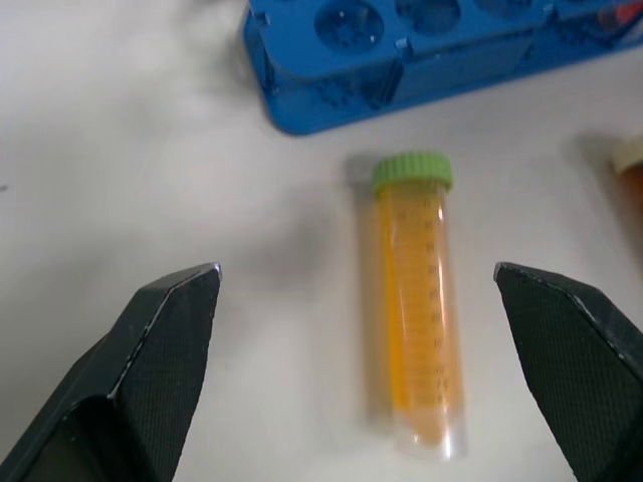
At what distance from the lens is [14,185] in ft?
0.589

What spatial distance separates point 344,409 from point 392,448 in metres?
0.025

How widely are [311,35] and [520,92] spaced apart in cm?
11.8

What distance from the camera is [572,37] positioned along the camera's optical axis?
0.213 metres

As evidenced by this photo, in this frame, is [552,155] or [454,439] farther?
[552,155]

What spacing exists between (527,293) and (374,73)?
13.3 cm

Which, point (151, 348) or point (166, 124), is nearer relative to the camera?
point (151, 348)

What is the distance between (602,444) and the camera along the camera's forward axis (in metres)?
0.064

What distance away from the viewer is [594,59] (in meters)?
0.218

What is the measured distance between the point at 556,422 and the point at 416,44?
0.481 ft

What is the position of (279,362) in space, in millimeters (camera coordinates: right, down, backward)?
(-19, 50, -165)

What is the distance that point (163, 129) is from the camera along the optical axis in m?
0.193

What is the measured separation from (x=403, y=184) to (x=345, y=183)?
1.34 inches

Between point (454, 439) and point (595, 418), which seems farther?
point (454, 439)

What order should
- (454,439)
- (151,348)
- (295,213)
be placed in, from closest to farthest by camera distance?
(151,348), (454,439), (295,213)

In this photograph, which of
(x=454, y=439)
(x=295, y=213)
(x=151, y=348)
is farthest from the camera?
(x=295, y=213)

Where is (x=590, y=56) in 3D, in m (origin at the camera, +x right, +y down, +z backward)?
(0.143, -0.099, -0.215)

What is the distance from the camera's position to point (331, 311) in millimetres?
173

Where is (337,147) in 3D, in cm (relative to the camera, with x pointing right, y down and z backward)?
(0.6, -4.6, -19.5)

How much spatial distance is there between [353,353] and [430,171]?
3.24 inches

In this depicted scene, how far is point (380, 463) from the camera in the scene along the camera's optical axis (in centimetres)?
16.0

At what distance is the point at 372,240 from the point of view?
0.183 m

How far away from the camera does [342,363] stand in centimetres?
16.8
